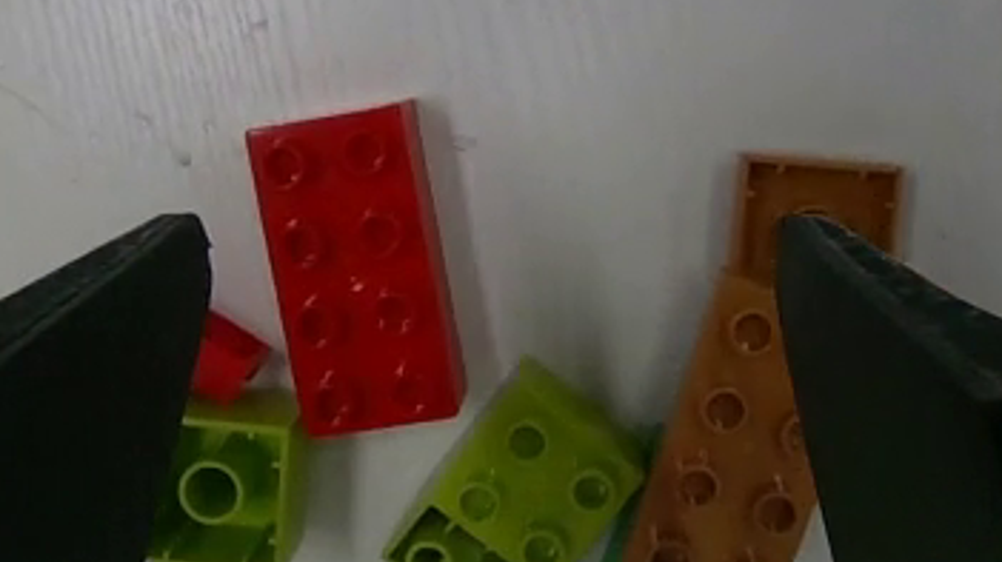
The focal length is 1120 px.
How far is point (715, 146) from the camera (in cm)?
23.1
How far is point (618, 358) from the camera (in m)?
0.24
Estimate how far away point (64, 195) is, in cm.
24.1
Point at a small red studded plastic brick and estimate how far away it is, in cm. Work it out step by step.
Location: (338, 181)
Edge pixels: (330, 118), (386, 426)
Span in the image = √((386 - 330)² + (426 - 118)²) = 313 px
Real span ≈ 6.2 cm
Depth = focal length × real span / span in the image = 1120 × 6.2 / 313 = 22.2 cm
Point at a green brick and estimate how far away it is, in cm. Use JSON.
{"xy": [229, 514], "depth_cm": 22.2}
